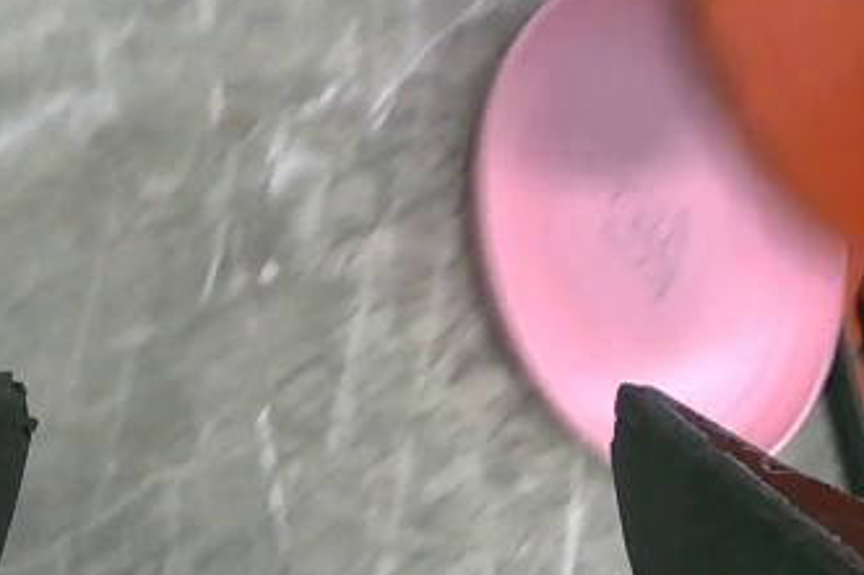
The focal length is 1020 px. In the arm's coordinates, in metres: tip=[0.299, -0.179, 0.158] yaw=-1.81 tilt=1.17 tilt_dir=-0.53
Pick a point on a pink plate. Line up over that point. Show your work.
Pink plate: pixel (649, 261)
Where the gripper would land: (28, 437)
Error right in the picture: about 0.238 m
Error up in the picture: about 0.076 m
Picture right, in the arm's axes = (cos(yaw), sin(yaw)) = (cos(-1.81), sin(-1.81)) = (-0.237, -0.972)
Picture up, in the arm's axes = (-sin(yaw), cos(yaw)) = (0.972, -0.237)
Move = error right * picture right + error up * picture up = 0.238 * (-0.237, -0.972) + 0.076 * (0.972, -0.237) = (0.017, -0.249) m
Target = tip + move = (0.299, -0.179) + (0.017, -0.249) = (0.316, -0.428) m
Distance to move = sqrt(0.017^2 + (-0.249)^2) = 0.250 m
Lined up before the move (within 0.02 m)? 0.250 >= 0.02, so no
